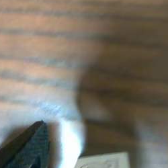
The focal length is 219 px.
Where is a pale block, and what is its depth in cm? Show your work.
Location: (103, 166)
Opposite edges: (75, 165), (130, 165)
Apparent size = 130 - 75 = 55 px
Actual size ≈ 3.1 cm
Depth = focal length * actual size / apparent size = 219 * 3.1 / 55 = 12.3 cm
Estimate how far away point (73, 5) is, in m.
0.12
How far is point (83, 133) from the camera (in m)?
0.12
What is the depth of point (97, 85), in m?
0.12
